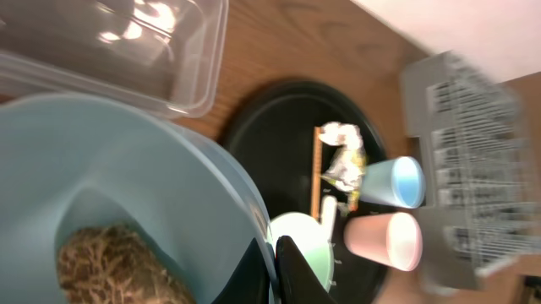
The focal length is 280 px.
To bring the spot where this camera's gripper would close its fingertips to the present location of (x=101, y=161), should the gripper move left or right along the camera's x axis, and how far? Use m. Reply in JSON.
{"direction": "left", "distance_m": 0.074}

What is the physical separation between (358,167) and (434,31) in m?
0.455

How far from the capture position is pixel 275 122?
387mm

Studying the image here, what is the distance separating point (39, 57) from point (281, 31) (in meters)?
0.308

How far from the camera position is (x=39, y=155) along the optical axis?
104 millimetres

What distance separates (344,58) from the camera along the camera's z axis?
0.513m

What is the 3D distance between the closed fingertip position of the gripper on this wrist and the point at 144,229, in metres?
0.070

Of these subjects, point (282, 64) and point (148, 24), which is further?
point (282, 64)

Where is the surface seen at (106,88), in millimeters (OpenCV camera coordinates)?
(-111, -43, 182)

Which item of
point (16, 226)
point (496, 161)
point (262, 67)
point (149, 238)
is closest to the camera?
point (16, 226)

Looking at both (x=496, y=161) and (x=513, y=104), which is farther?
(x=513, y=104)

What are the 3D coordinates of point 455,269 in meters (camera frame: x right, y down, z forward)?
(0.342, 0.220, 0.509)

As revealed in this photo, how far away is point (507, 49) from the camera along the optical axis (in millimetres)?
723

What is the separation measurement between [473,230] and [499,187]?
289mm

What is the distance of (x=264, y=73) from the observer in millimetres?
393

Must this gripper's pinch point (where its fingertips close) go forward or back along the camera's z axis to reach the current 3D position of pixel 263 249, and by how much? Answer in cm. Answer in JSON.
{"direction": "back", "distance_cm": 1.7}

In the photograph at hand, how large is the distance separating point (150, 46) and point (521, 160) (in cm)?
103.0

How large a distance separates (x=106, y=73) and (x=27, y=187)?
0.204m

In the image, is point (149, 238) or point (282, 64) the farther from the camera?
point (282, 64)

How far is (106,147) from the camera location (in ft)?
0.378

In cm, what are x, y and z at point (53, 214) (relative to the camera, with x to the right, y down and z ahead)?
(-9.2, 2.6, 11.4)

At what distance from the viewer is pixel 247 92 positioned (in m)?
0.370

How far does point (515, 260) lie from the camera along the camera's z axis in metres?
0.828

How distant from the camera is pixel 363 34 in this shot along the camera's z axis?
56.6 centimetres

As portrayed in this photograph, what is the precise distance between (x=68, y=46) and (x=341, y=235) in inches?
16.51

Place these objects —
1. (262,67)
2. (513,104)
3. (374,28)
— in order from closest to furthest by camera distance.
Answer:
(262,67) < (374,28) < (513,104)

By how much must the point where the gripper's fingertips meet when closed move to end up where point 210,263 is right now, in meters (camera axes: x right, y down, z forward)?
(-0.028, 0.018, 0.032)
